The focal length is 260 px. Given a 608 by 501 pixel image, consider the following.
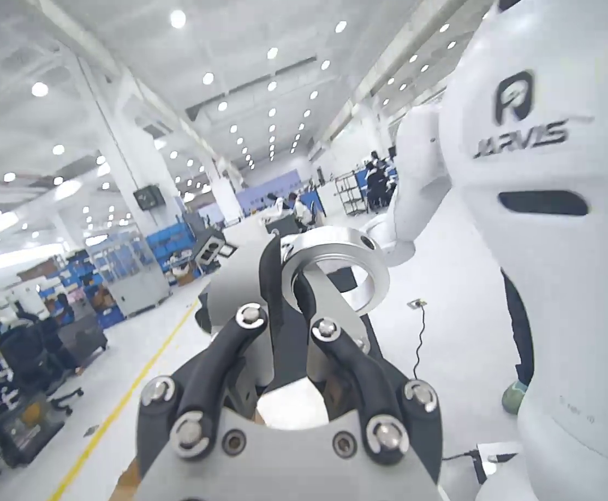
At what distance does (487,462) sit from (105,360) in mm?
4512

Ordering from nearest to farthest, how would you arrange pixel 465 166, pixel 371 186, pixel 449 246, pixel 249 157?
pixel 465 166 → pixel 449 246 → pixel 371 186 → pixel 249 157

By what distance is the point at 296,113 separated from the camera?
7.671 metres

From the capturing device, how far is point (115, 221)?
23.379 ft

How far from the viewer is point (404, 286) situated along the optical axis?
8.209 feet

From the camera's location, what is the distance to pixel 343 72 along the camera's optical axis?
7.636 meters

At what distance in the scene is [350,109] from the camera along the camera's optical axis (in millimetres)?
7742

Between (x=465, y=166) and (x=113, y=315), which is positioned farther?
(x=113, y=315)

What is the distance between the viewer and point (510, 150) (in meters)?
0.184

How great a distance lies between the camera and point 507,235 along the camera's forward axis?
0.809 feet

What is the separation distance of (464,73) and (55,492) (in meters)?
2.780

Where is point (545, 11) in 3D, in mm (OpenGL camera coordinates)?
(154, 152, -155)

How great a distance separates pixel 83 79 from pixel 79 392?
503.4cm

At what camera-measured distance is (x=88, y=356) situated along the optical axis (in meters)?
3.521

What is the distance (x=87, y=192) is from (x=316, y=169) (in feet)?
21.540

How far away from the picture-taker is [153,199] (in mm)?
5565

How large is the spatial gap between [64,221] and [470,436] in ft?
31.175

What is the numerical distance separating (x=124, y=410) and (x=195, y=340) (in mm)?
1042

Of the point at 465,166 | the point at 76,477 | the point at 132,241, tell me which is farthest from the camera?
the point at 132,241

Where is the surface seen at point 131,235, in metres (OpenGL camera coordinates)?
(-3.795, 0.332, -5.478)

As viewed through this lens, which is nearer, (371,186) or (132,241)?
(132,241)

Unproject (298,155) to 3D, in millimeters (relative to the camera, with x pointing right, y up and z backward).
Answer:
(-155, 2817, -7819)

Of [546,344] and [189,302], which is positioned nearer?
[546,344]
